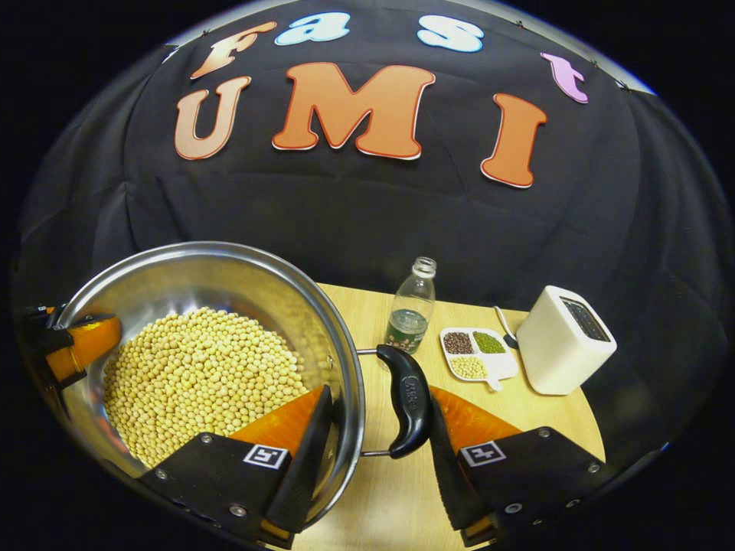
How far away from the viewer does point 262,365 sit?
0.180 metres

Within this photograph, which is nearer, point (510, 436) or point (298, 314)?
point (510, 436)

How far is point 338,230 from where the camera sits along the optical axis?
0.629 m

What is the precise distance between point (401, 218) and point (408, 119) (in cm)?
28.8

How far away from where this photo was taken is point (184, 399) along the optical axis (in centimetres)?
12.7

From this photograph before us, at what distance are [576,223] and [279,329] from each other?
2.708 feet

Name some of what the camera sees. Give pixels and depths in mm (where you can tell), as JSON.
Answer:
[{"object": "clear bottle", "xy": [411, 306]}, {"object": "white toaster", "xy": [563, 340], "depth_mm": 308}]

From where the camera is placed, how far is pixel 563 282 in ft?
2.114

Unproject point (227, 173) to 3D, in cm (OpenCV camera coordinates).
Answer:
(-36.9, -30.8, 52.2)

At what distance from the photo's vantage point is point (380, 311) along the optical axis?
22.16 inches

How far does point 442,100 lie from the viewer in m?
0.425

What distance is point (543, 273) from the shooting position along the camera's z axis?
0.642m

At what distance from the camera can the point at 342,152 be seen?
20.07 inches

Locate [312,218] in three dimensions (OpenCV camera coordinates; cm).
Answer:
(-14.1, -16.7, 60.7)

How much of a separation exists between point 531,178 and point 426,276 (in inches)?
19.68

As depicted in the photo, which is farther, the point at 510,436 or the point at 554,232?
the point at 554,232

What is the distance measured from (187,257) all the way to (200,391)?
134 mm

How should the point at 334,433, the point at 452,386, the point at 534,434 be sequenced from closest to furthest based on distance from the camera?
1. the point at 534,434
2. the point at 334,433
3. the point at 452,386
